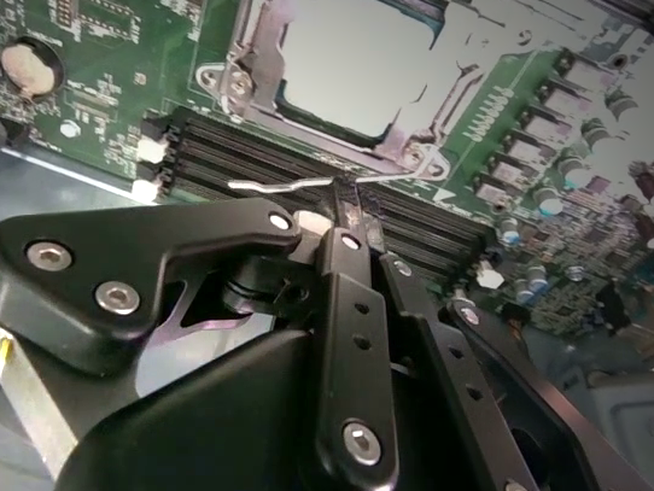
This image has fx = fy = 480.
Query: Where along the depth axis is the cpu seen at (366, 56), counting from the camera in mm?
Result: approximately 156mm
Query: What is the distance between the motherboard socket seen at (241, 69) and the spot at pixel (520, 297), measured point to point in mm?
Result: approximately 156mm
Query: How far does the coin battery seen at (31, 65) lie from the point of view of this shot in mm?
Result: approximately 174mm
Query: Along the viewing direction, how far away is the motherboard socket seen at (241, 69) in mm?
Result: approximately 166mm
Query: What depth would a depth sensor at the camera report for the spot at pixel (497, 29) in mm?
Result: approximately 150mm
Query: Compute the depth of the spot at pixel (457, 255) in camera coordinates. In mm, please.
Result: approximately 215mm
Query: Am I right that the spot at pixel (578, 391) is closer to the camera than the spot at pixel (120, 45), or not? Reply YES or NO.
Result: NO
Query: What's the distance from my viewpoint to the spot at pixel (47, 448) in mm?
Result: approximately 65mm
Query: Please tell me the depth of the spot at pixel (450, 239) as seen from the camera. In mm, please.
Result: approximately 211mm
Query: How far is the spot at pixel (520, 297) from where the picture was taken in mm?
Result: approximately 221mm
